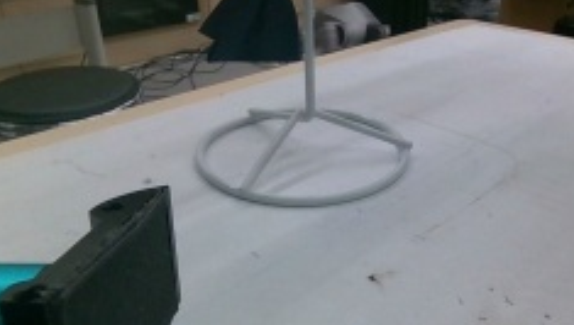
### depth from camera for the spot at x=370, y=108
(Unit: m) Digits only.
0.418

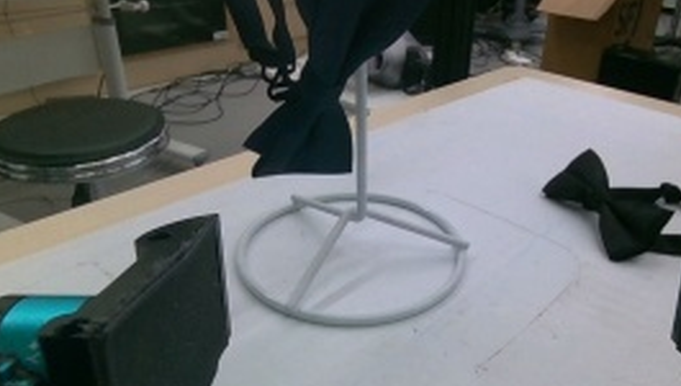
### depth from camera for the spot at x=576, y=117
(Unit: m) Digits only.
0.556

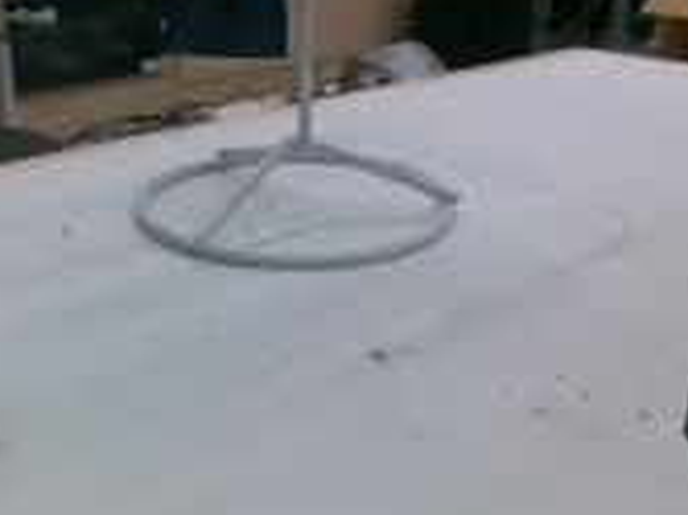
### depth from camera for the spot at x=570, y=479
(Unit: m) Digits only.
0.223

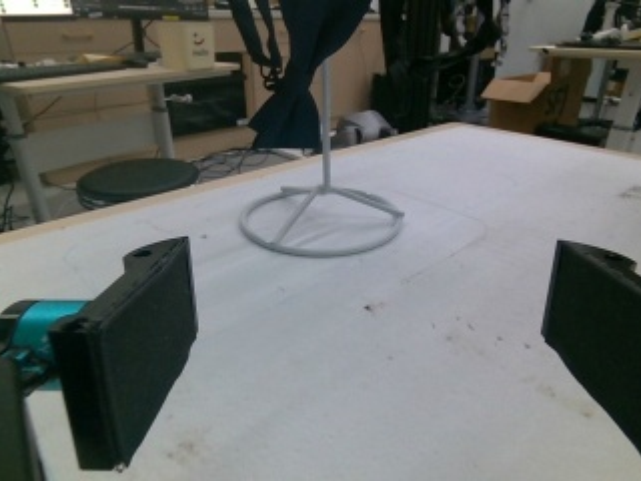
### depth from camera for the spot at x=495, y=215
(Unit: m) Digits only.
0.385

